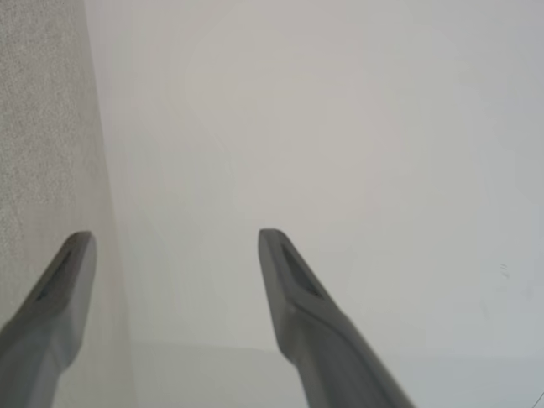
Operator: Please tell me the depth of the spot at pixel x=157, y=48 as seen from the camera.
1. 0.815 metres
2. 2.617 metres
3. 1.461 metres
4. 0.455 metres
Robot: 4
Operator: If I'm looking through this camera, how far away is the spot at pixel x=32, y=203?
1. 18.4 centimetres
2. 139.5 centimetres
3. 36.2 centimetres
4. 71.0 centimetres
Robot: 1
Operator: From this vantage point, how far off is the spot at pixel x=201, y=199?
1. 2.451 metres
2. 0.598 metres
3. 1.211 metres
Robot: 2
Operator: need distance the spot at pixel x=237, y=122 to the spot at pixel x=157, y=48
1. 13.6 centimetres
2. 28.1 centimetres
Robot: 1
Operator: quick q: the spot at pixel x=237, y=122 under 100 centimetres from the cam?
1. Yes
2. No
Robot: 1
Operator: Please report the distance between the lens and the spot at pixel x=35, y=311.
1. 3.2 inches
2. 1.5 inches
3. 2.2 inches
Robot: 1
